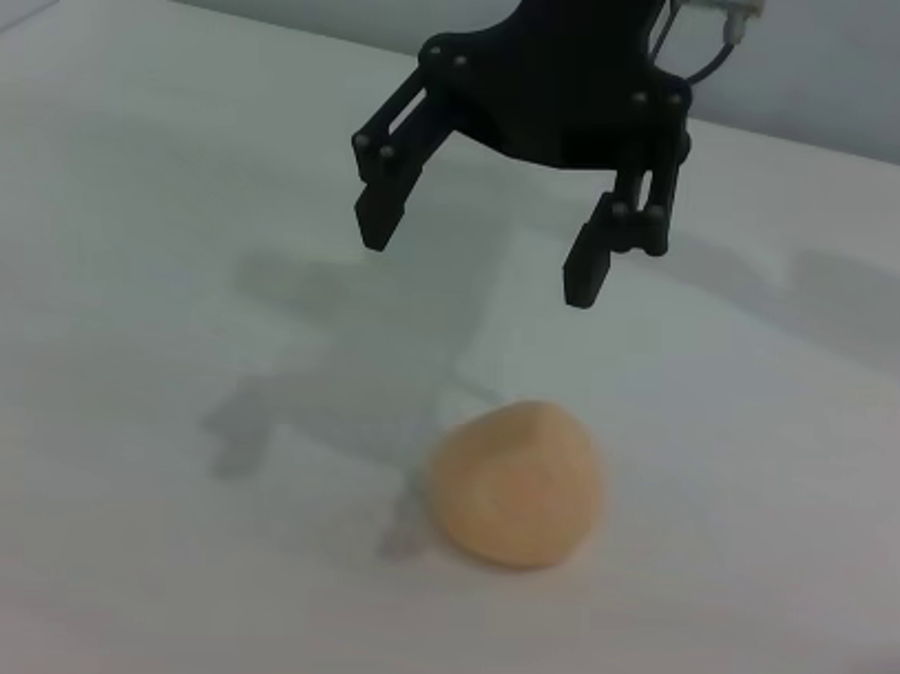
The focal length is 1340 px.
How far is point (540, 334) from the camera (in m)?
0.607
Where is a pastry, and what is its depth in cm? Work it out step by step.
Position in the image: (518, 482)
Endpoints: (423, 485), (604, 485)
Apparent span = 604 - 423 = 181 px
Physical span: about 6.2 cm
Distance from the camera = focal length * physical span / apparent span = 1340 * 6.2 / 181 = 45.9 cm
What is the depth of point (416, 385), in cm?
55.0
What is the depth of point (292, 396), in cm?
52.8
